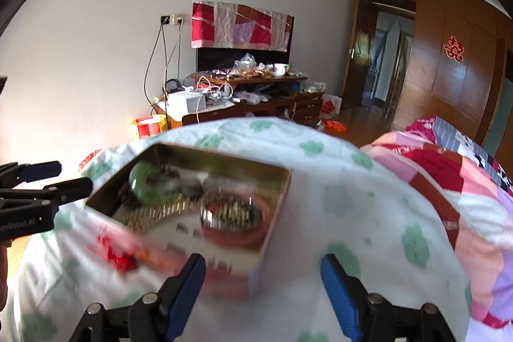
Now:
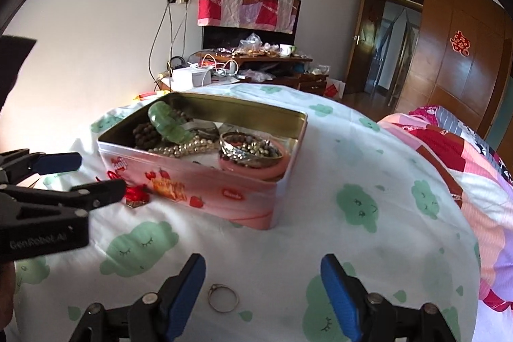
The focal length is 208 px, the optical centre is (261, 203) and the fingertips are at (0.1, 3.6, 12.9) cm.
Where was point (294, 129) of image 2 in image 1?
[279, 181]
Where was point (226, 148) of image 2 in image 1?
[206, 218]
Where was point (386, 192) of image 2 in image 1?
[374, 247]
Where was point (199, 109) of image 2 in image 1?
[185, 158]
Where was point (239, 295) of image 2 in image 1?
out of view
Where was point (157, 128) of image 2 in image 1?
[139, 197]
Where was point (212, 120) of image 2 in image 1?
[198, 170]
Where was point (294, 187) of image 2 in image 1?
[275, 251]
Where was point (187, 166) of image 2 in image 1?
[169, 238]
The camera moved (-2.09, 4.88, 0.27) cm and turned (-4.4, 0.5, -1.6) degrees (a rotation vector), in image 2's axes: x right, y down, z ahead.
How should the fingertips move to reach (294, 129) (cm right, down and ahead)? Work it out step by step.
In image 1: (279, 181)
Lens distortion: too large to triangulate
Depth by eye ≈ 25.3 cm
Right of the camera ≈ 4.3 cm
Down from the camera ≈ -9.4 cm
Offset = (right, down, depth) - fingertips = (4.3, -9.4, 25.3) - (0.1, 3.6, 12.9) = (4.2, -13.0, 12.4) cm
Between the fingers? no
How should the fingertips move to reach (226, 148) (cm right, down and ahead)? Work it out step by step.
In image 1: (206, 218)
Lens distortion: small
With the camera's turn undone = (206, 218) rotated by (4.4, -0.5, 1.6) degrees = (204, 200)
Disparity in y = 200 - 148 = 52 px
Pixels from centre = 200 - 203 = -3 px
Depth = (focal length · move down - pixels from centre · move ahead) / disparity = (208 · 4.88 - (-3) · 0.27) / 52 = (1015.04 - (-0.81)) / 52 = 1015.85 / 52 = 19.5 cm
Right of the camera ≈ -3.4 cm
Down from the camera ≈ -5.4 cm
Offset = (right, down, depth) - fingertips = (-3.4, -5.4, 19.5) - (0.1, 3.6, 12.9) = (-3.5, -9.0, 6.6) cm
Between the fingers? no
